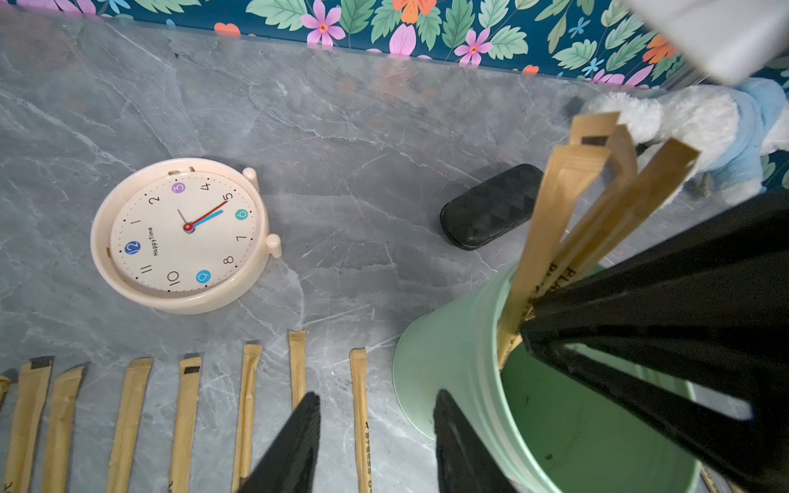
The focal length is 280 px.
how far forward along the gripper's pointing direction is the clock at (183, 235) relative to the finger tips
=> 145 millimeters
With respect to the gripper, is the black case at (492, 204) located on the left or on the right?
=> right
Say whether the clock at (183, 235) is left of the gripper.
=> yes
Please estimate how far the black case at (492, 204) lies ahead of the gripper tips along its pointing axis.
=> 226 millimeters
